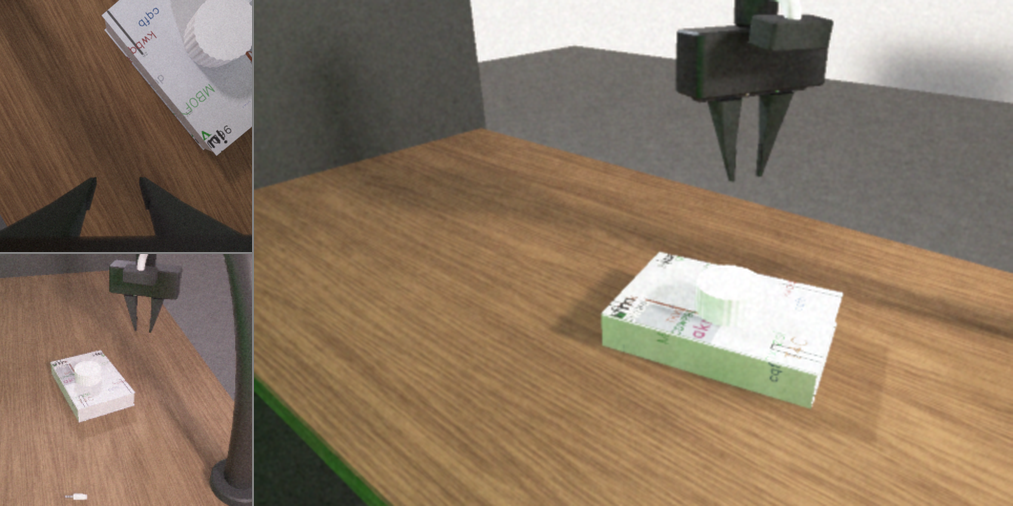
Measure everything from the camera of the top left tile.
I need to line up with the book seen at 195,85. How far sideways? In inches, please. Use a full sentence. The TCP must translate sideways to align with the book seen at 195,85, by 3.0 inches right.
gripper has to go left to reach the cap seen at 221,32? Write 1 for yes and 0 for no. 0
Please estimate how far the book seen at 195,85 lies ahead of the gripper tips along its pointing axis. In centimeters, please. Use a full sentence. The axial distance from the jaws to the book seen at 195,85 is 6.6 centimeters.
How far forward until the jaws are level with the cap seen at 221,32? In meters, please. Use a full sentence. The axial distance from the jaws to the cap seen at 221,32 is 0.041 meters.
